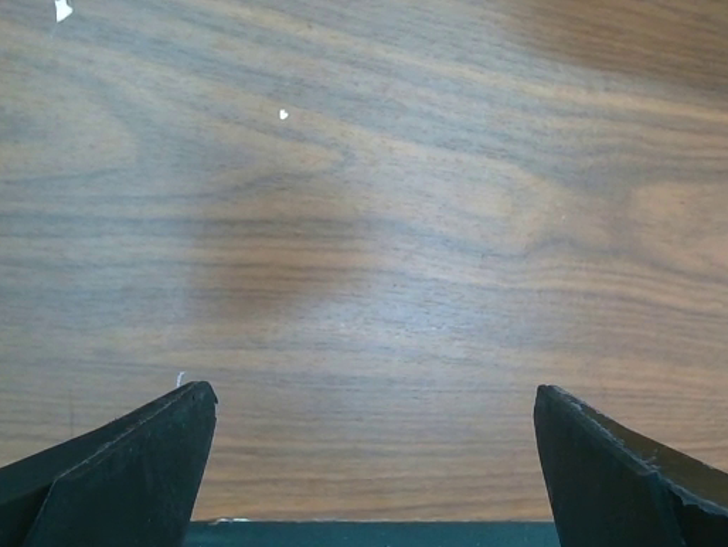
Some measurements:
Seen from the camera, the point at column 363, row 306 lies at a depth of 262 mm.
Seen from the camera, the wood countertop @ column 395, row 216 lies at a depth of 257 mm.
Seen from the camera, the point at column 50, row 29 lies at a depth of 221 mm.
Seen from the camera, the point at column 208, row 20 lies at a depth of 230 mm.
